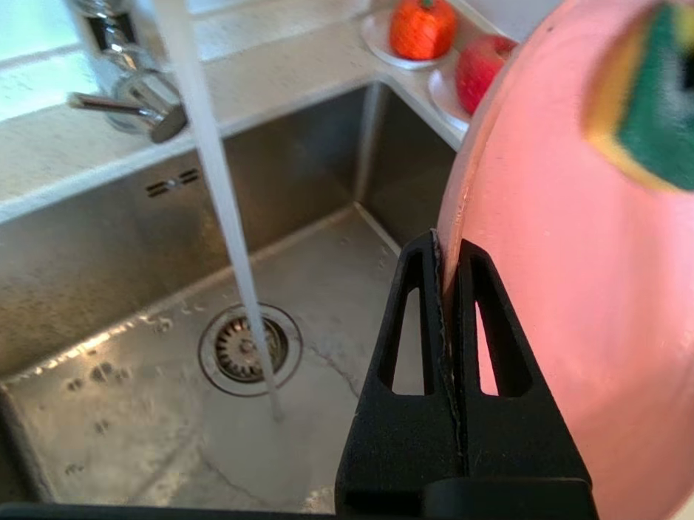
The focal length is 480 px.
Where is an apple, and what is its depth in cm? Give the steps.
Pixel: (480, 68)
Opposite edges: (457, 98), (497, 35)
Span in pixels = √((497 - 457)² + (98 - 35)²) = 75 px
Physical span ≈ 7.9 cm
Distance = focal length × physical span / span in pixels = 480 × 7.9 / 75 = 50.6 cm
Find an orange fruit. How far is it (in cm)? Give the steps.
Pixel: (423, 29)
Opposite edges: (388, 31), (456, 31)
Span in pixels = 456 - 388 = 68 px
Physical span ≈ 7.7 cm
Distance = focal length × physical span / span in pixels = 480 × 7.7 / 68 = 54.4 cm
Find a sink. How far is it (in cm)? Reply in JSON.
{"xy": [141, 310], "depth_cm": 55.8}
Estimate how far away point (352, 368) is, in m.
0.57
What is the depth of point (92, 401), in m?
0.51
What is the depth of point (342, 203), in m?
0.66
